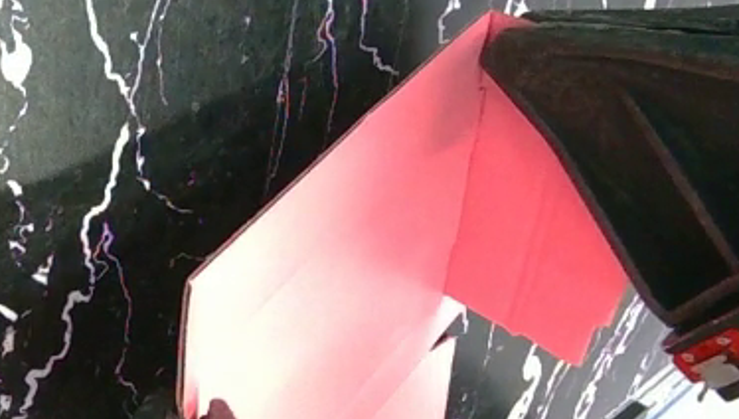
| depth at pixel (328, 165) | 18 cm |
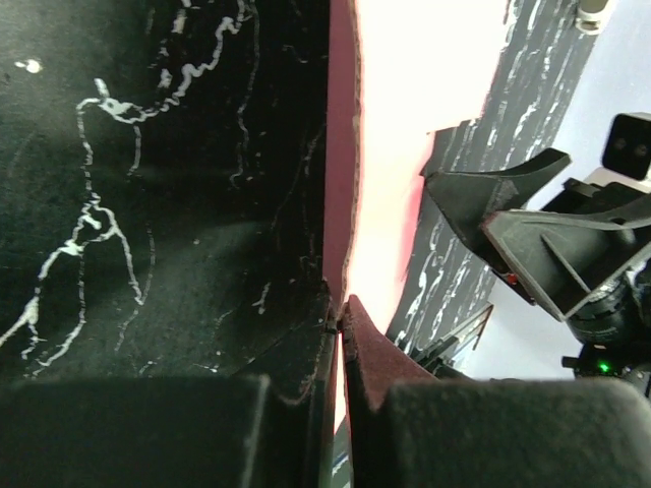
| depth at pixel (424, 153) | 27 cm |
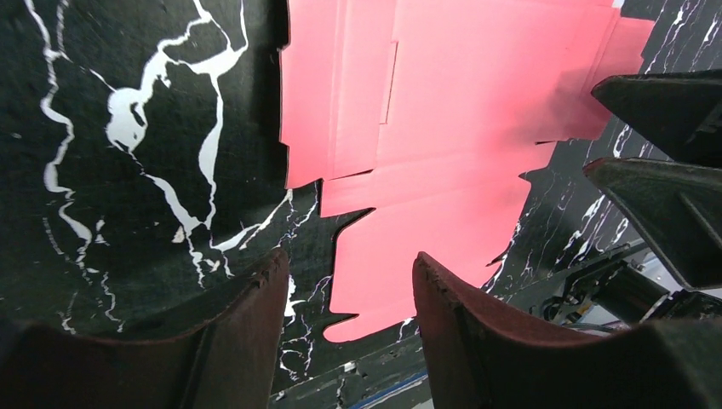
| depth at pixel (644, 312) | 42 cm |
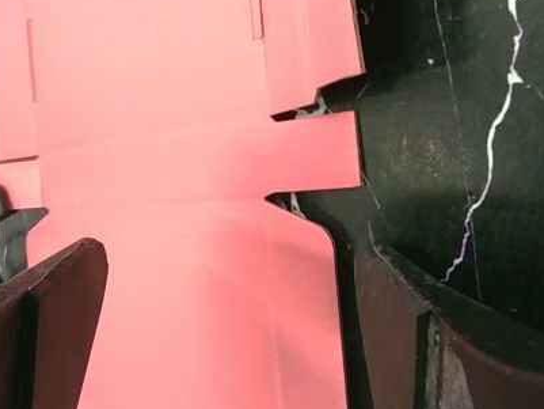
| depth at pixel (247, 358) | 19 cm |
